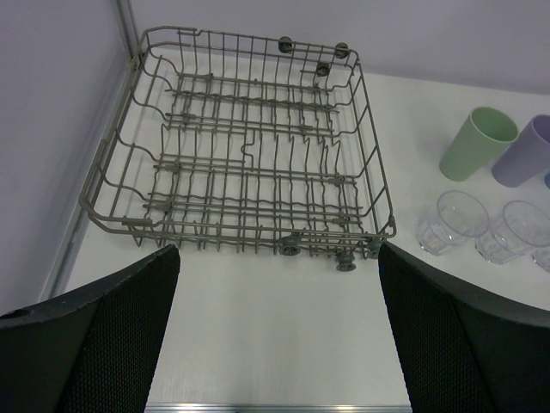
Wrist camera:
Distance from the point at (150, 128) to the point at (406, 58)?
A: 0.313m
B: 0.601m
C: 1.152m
B
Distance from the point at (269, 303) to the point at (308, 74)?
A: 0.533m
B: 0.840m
A
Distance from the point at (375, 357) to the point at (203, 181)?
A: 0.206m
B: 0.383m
B
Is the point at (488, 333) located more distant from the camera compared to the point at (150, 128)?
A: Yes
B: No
B
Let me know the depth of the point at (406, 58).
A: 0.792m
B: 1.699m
A
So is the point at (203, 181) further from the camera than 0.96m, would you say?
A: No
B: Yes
A
